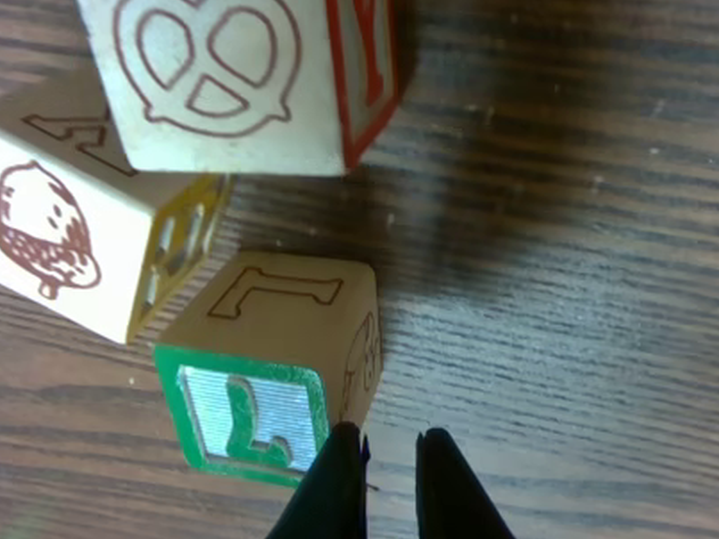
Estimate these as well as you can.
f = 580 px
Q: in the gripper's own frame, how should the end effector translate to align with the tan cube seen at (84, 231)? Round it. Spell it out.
left by five centimetres / up by four centimetres
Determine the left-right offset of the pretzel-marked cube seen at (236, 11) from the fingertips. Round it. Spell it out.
left by two centimetres
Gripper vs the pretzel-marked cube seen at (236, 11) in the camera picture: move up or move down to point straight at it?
up
